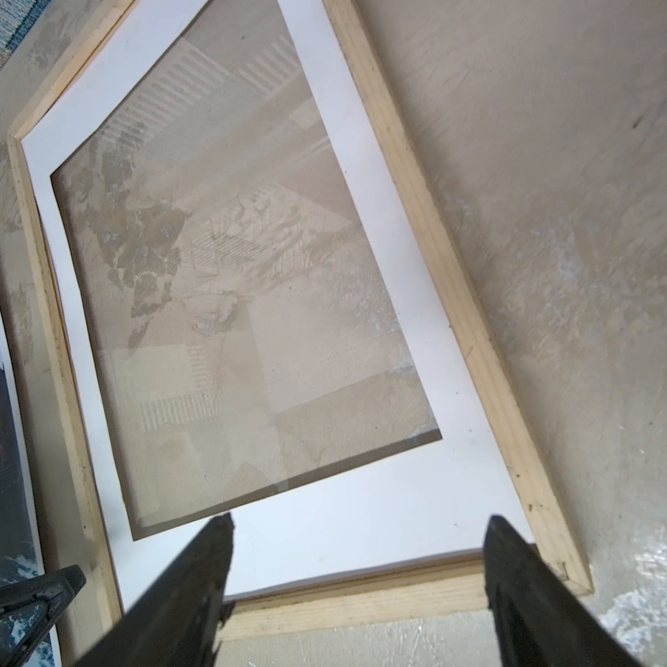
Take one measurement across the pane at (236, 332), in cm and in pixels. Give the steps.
Physical span ≈ 31.2 cm
Edge pixels: (149, 72), (288, 488)
Span in the image = √((288 − 149)² + (488 − 72)²) = 439 px
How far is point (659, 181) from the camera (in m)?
0.155
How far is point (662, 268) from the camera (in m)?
0.154
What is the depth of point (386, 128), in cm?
20.6
